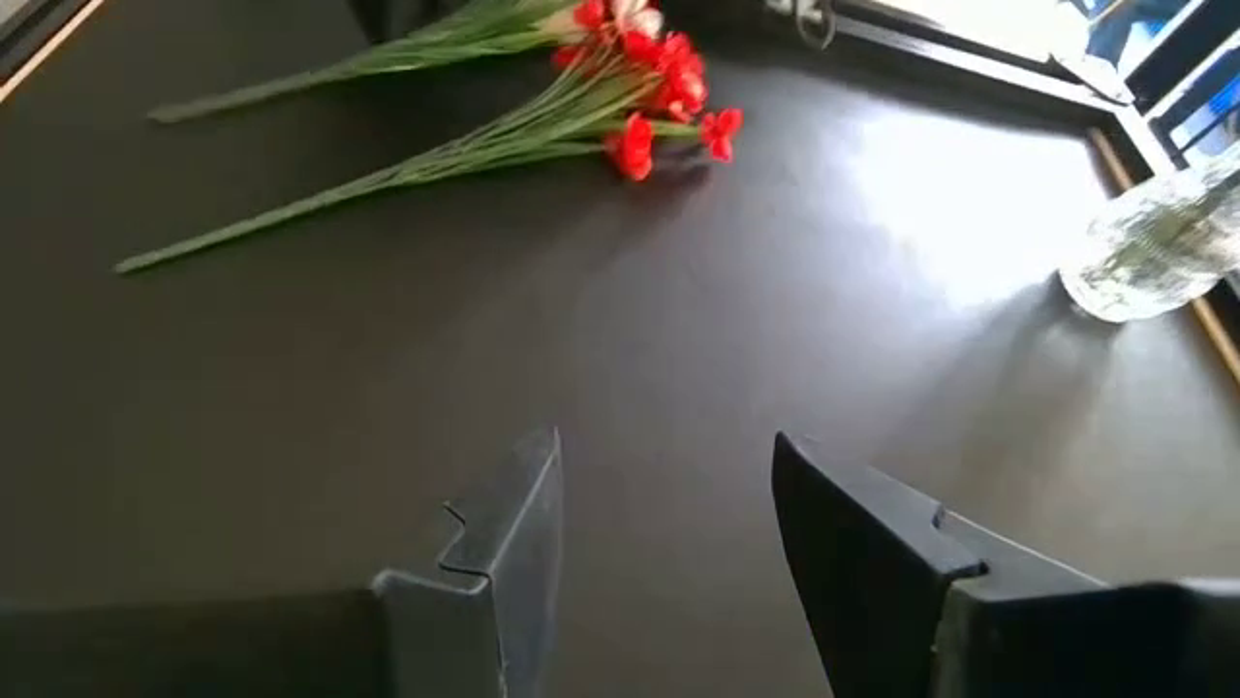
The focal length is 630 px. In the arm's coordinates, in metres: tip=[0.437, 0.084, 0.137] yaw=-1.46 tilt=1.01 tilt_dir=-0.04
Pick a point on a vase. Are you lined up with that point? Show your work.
Vase: at (1155, 251)
Where the gripper would land if lowered straight down: (568, 631)
Error right in the picture ≈ 0.322 m
Error up in the picture ≈ 0.213 m
Picture right, in the arm's axes = (cos(yaw), sin(yaw)) = (cos(-1.46), sin(-1.46)) = (0.111, -0.994)
Picture up, in the arm's axes = (-sin(yaw), cos(yaw)) = (0.994, 0.111)
Move = error right × picture right + error up × picture up = 0.322 × (0.111, -0.994) + 0.213 × (0.994, 0.111) = (0.247, -0.296) m
Goal = tip + move = (0.437, 0.084) + (0.247, -0.296) = (0.684, -0.212) m
Length of the move = √(0.247² + (-0.296)²) = 0.386 m
Lined up (within 0.02 m)? 0.386 ≥ 0.02, so no
